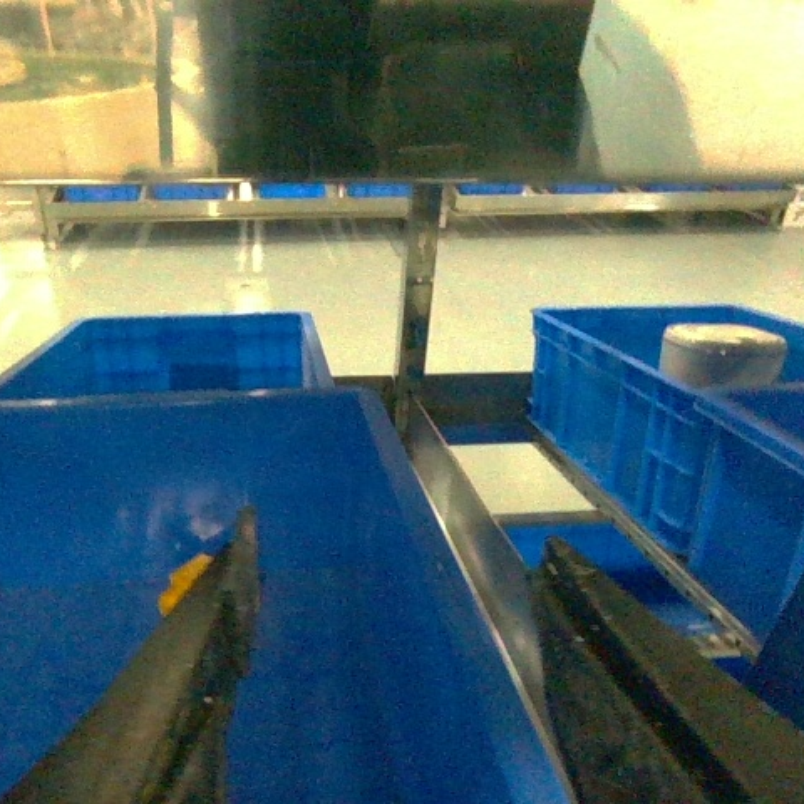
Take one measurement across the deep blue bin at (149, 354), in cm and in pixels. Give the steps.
Real span ~ 32.9 cm
Edge pixels: (22, 360), (320, 348)
Apparent span = sqrt((320 - 22)**2 + (360 - 348)**2) = 298 px
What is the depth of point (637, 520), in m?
0.707
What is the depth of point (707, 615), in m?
0.625
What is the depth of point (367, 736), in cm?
44.0
